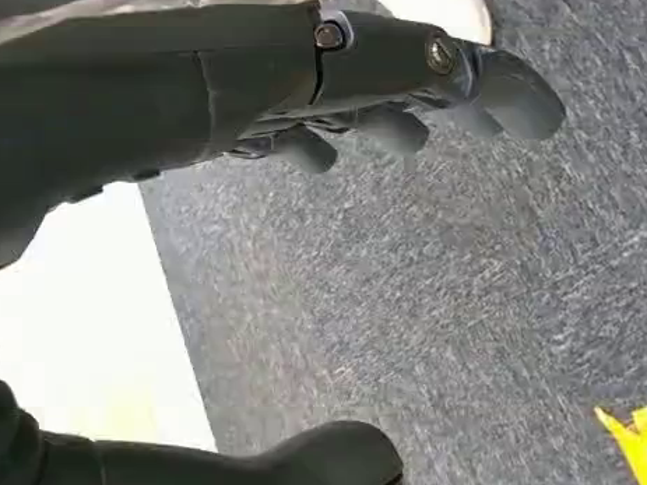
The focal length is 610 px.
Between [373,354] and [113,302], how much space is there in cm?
100.8

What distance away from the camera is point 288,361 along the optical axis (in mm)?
1271

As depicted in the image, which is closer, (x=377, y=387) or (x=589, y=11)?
(x=589, y=11)

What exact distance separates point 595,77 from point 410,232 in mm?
368

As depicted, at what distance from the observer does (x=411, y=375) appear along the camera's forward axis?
3.119ft

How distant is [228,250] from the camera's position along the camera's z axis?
4.791 ft

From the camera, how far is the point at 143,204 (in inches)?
74.97

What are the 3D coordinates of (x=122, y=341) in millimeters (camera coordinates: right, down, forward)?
(-557, 280, 1752)

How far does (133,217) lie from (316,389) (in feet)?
3.192

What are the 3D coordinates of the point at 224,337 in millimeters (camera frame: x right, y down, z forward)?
(-236, 232, 1496)

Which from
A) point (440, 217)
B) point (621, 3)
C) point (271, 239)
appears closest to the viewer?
point (621, 3)

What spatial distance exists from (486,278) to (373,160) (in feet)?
0.997

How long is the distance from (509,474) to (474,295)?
25.0 centimetres

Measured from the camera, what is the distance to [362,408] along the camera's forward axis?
106.3cm

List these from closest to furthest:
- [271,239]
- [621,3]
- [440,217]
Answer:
[621,3]
[440,217]
[271,239]

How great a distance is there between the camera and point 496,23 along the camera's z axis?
779 mm

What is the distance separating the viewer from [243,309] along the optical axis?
140.5 centimetres

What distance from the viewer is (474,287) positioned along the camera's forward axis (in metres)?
0.835

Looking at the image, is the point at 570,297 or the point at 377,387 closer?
the point at 570,297

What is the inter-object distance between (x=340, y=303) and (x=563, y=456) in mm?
494

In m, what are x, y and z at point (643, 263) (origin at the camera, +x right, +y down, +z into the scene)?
(0.347, 0.022, 0.624)

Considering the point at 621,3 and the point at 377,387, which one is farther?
the point at 377,387

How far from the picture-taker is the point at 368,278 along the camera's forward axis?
3.389 ft
